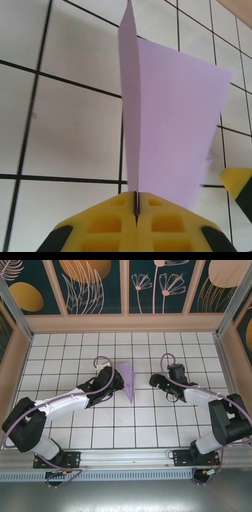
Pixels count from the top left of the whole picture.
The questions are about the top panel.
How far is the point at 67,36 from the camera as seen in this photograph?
0.765 ft

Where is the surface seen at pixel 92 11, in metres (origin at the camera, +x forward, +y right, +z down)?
(0.260, -0.041, -0.142)

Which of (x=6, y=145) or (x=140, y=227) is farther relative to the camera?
(x=6, y=145)

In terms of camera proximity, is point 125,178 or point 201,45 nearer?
point 125,178

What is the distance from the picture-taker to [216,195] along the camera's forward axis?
310 mm

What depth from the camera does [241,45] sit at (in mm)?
471

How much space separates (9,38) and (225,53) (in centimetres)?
39.3

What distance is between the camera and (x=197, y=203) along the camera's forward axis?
28.4 cm

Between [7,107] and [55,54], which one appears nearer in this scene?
[7,107]

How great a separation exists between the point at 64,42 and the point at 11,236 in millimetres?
192

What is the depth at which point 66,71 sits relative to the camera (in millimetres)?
223

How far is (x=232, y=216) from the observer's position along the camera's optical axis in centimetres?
31.8

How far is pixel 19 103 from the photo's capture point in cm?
19.1

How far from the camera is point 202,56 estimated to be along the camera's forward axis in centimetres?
37.1

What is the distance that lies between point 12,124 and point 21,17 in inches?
4.32

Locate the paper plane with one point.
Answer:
[177,121]

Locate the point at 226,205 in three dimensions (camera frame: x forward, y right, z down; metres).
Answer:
(0.316, 0.158, 0.125)

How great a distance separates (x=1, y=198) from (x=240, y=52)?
0.517 metres
